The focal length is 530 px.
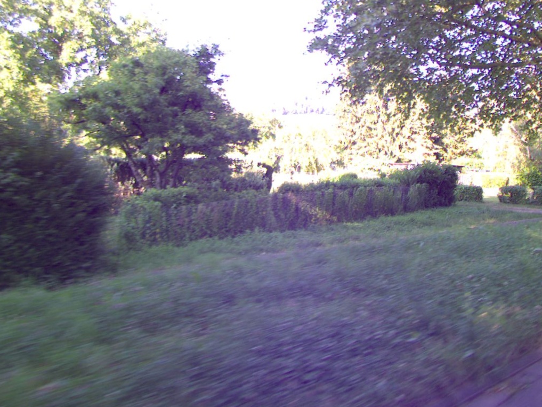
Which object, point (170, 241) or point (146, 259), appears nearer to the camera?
point (146, 259)

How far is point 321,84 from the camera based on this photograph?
62.4ft

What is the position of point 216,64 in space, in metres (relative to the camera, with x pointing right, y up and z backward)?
(-2.16, 5.27, -20.50)

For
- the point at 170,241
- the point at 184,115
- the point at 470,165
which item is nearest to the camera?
the point at 170,241

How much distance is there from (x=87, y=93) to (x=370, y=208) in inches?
508

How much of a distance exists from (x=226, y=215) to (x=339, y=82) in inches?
267

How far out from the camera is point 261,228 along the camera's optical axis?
1636 centimetres

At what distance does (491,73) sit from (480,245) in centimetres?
1802

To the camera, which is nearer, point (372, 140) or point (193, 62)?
point (193, 62)

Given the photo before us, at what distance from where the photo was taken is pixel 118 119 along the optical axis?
54.8 ft

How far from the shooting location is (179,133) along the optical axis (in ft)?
53.5

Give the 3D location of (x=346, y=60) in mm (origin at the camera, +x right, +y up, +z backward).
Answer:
(2791, 5034, -19098)

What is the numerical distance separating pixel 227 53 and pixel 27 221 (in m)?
11.4

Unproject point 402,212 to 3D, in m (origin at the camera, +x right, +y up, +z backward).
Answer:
(6.20, -0.40, -25.01)

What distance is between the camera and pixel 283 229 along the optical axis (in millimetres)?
18906

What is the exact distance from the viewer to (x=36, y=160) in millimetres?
9383

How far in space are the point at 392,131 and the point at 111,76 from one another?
56039mm

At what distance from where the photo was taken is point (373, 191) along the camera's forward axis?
78.6 ft

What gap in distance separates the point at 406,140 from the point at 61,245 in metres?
64.6

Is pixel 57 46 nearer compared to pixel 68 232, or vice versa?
pixel 68 232

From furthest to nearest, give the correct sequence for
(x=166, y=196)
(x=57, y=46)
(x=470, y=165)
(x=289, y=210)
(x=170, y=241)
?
(x=470, y=165) → (x=57, y=46) → (x=289, y=210) → (x=166, y=196) → (x=170, y=241)

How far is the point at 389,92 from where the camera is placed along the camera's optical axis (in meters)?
21.5

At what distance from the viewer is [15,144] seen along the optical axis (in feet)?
31.1
